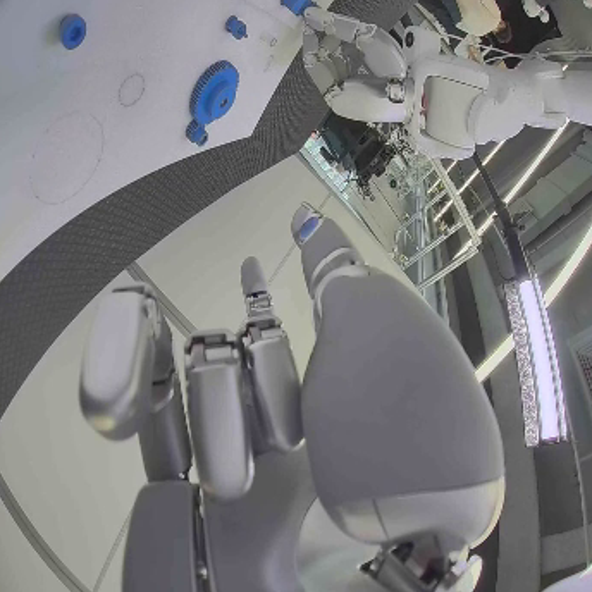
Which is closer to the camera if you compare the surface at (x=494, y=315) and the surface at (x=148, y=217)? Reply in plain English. Of the surface at (x=494, y=315) and the surface at (x=148, y=217), the one in front from the camera's view is the surface at (x=148, y=217).
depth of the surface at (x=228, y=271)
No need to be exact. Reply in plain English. The distance from the camera to the surface at (x=228, y=271) is 115cm.
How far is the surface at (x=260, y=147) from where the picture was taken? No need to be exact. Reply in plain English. The surface at (x=260, y=147) is at a depth of 47cm.
